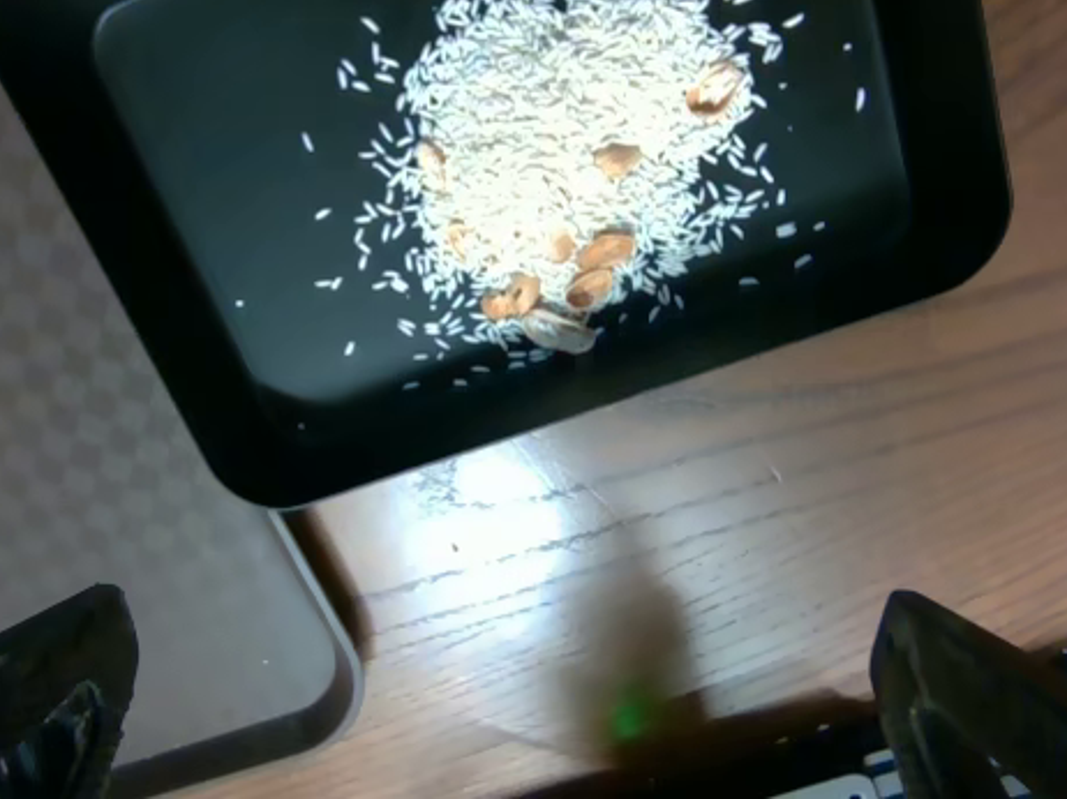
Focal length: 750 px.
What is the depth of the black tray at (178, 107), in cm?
23.1
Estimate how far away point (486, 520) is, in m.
0.310
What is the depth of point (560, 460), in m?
0.300
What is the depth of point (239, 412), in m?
0.282
